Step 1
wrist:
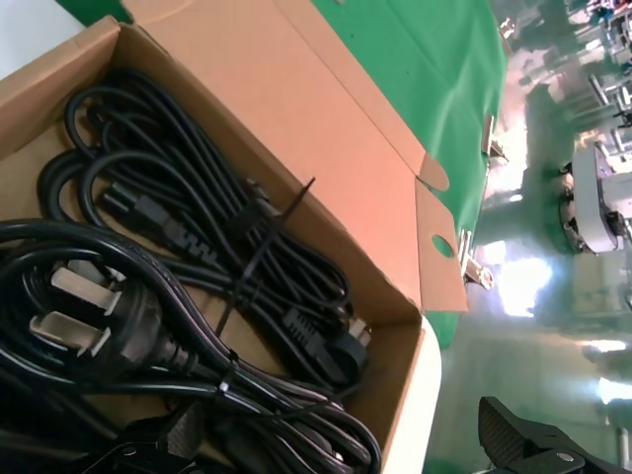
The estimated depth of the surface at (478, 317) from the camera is 2.01 metres.
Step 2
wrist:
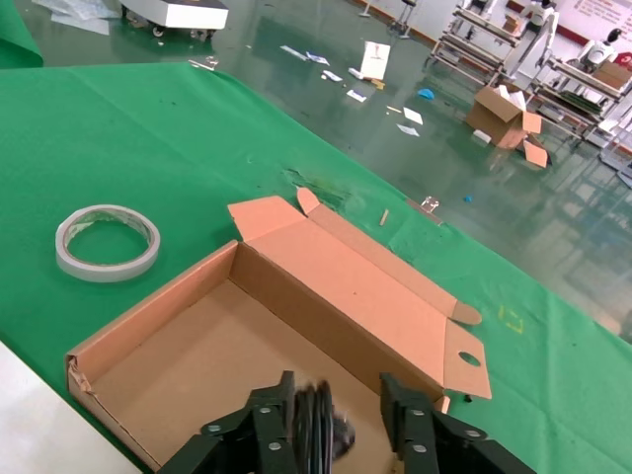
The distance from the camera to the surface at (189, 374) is 0.32 metres.
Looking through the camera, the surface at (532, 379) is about 0.47 metres away.
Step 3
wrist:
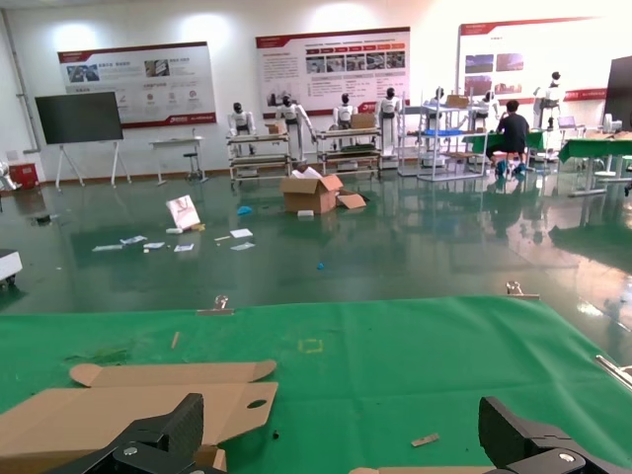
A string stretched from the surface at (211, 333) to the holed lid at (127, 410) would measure 0.22 metres.
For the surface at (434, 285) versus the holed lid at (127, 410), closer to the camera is the holed lid at (127, 410).
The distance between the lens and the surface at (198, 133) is 6.56 metres.
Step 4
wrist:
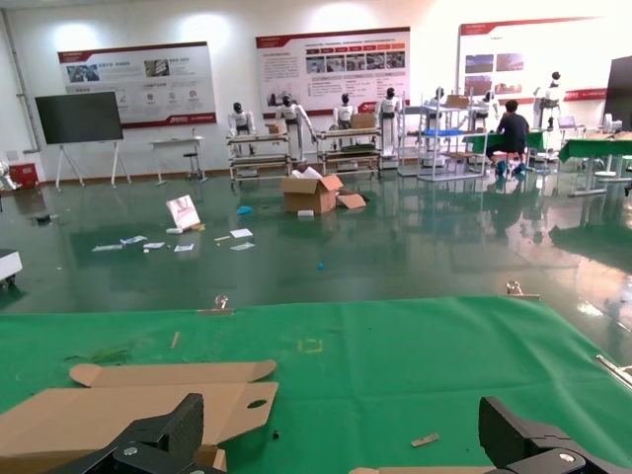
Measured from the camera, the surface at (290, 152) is 6.67 metres away.
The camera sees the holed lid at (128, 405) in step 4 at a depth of 0.48 metres.
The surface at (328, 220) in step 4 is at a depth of 4.32 metres.
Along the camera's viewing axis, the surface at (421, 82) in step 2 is 4.71 metres out.
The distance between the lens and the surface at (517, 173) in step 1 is 2.72 metres.
